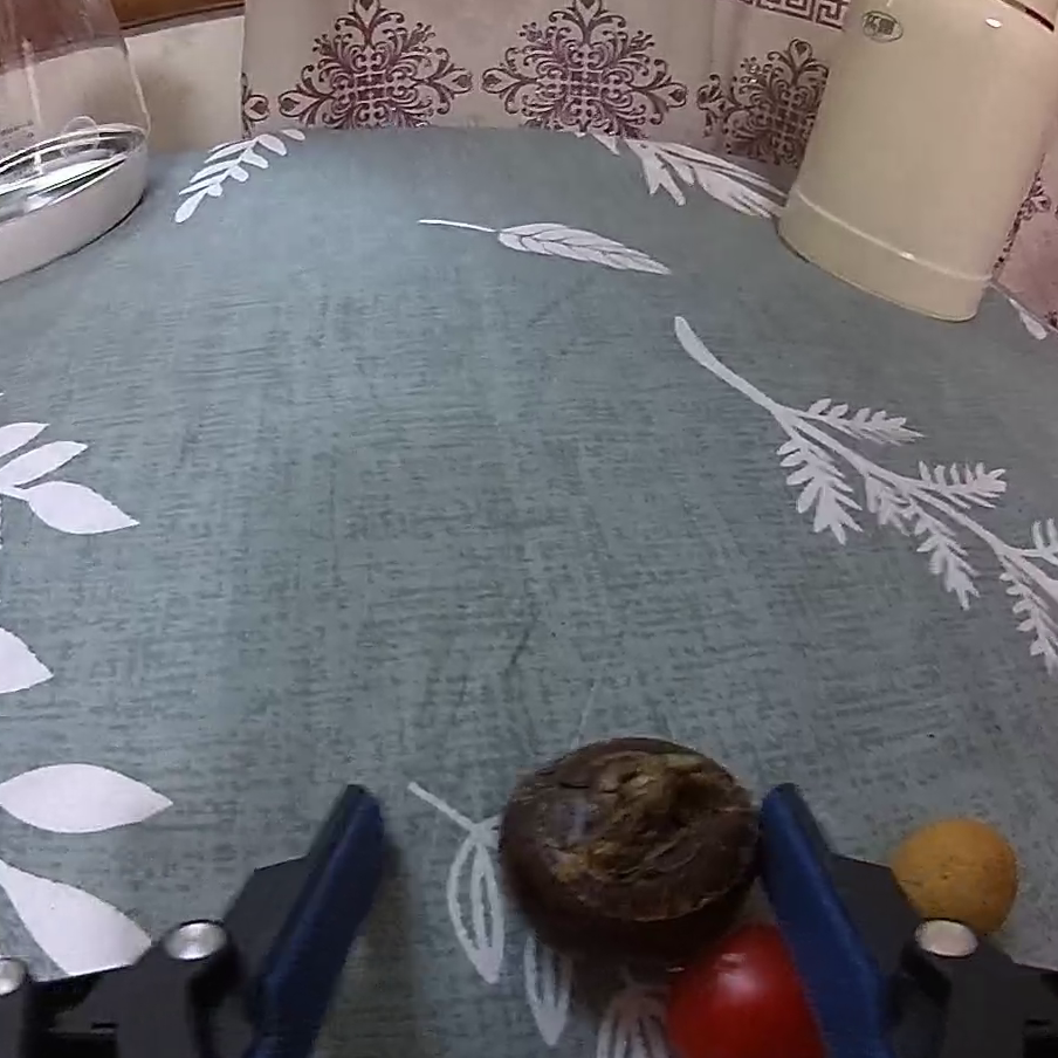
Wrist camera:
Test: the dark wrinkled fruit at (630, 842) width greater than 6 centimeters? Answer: No.
